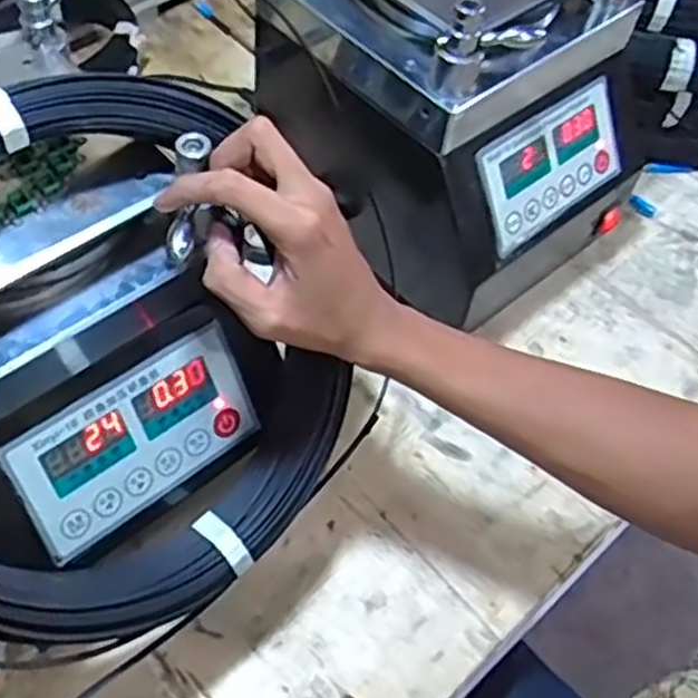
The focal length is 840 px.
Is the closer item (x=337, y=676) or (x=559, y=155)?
(x=337, y=676)

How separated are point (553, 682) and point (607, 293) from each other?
34.3 cm

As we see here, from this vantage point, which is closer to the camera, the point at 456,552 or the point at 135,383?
the point at 135,383

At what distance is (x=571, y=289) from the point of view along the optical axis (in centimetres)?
80.9

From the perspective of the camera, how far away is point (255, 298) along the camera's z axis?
1.451 feet

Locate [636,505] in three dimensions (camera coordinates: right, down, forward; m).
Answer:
(0.156, 0.085, 0.483)

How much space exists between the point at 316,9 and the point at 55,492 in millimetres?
400

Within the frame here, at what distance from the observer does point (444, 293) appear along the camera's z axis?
835 mm

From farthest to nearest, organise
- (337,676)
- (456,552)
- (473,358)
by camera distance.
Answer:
(456,552)
(337,676)
(473,358)

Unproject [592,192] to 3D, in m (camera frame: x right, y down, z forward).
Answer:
(0.205, -0.134, 0.724)

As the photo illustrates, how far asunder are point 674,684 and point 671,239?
21.85 inches

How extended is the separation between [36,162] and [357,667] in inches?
15.62

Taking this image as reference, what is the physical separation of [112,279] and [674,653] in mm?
1220

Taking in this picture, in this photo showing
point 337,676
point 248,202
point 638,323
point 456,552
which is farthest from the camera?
point 638,323

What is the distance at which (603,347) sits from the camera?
2.571 ft

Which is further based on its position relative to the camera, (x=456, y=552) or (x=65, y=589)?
(x=456, y=552)

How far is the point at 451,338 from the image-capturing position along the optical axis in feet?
1.607

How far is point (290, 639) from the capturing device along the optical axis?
60.4 cm

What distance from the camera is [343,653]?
60.4cm

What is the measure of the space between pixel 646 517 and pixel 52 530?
1.106 ft

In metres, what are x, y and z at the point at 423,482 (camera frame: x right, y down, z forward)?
(0.057, 0.104, 0.685)

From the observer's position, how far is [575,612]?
1389mm

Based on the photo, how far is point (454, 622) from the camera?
24.67 inches
